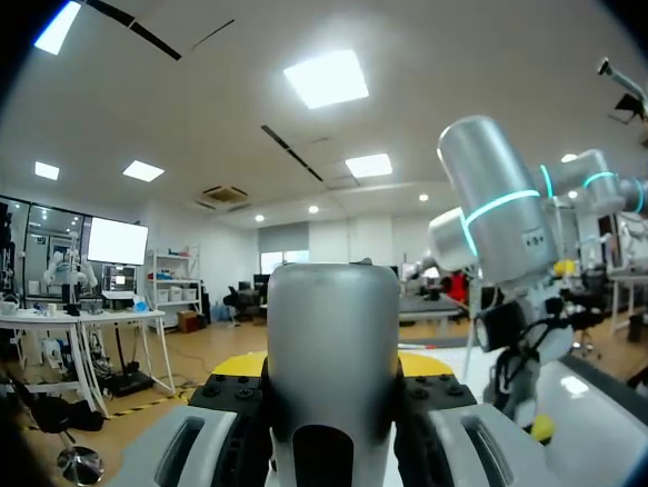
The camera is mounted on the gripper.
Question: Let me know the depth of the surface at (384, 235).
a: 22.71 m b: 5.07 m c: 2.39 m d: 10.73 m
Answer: b

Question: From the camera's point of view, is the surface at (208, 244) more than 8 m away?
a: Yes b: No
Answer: b

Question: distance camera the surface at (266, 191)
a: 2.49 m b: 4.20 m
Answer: b

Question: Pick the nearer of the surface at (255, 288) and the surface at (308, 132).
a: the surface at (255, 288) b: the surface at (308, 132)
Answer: b

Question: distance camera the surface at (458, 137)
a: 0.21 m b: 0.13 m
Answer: a

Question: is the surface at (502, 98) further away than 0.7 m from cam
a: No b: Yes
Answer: b

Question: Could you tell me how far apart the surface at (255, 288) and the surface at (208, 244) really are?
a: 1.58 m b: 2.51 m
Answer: a

